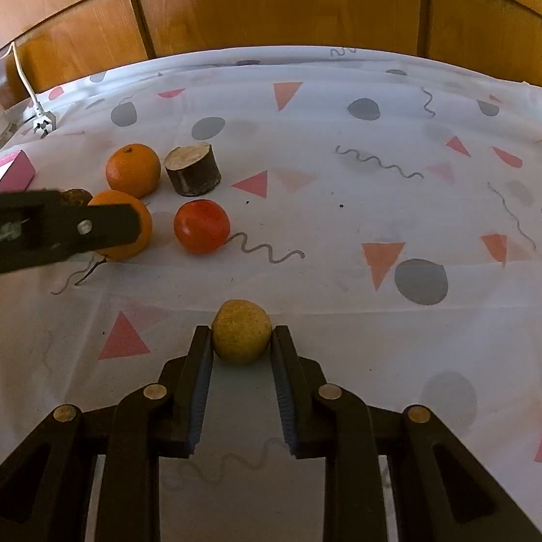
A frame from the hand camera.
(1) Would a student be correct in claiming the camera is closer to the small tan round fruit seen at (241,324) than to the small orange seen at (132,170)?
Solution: yes
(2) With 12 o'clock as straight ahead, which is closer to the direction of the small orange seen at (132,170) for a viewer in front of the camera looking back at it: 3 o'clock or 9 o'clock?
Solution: 3 o'clock
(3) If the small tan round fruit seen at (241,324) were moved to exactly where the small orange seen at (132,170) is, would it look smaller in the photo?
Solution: yes
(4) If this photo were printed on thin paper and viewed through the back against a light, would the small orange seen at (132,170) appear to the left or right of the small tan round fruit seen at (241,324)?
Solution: right
